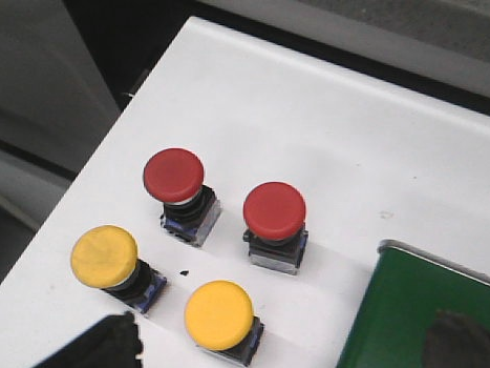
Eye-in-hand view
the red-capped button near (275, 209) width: 4cm.
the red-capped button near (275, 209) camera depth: 31cm.
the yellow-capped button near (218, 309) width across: 4cm.
